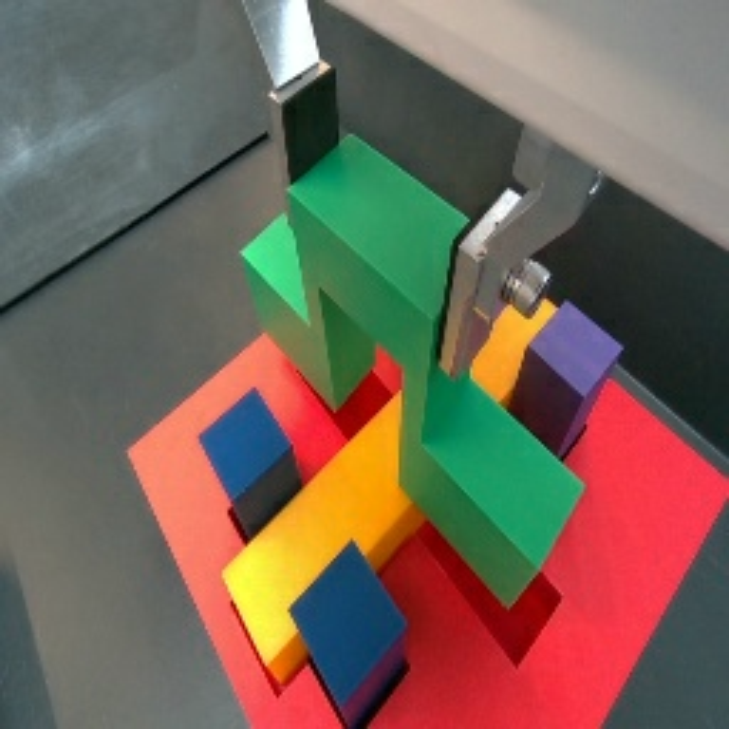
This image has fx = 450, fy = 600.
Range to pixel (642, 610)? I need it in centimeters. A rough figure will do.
20 cm
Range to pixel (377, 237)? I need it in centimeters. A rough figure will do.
14 cm
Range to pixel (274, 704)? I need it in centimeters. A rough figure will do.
19 cm
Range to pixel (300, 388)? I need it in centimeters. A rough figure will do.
26 cm
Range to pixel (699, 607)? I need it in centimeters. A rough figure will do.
25 cm
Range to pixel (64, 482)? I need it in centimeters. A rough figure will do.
31 cm
